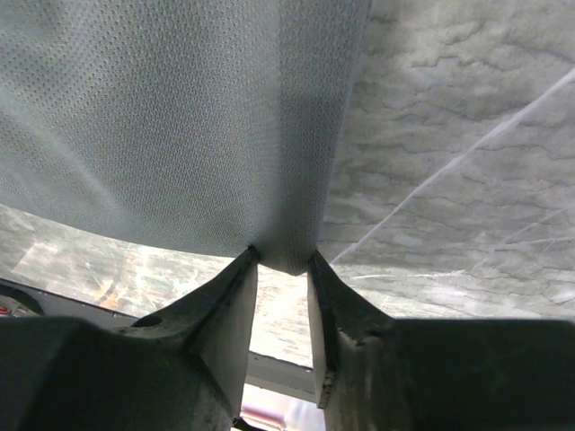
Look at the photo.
the spot at pixel 450,221 distance from viewpoint ... 112 mm
the spot at pixel 292,63 depth ... 80 mm
dist the spot at pixel 292,63 to the spot at pixel 469,236 ... 80 mm
farther target (the spot at pixel 393,155, the spot at pixel 214,396) ... The spot at pixel 393,155
the spot at pixel 119,92 depth ... 99 mm
the spot at pixel 469,236 distance from lens ... 115 mm
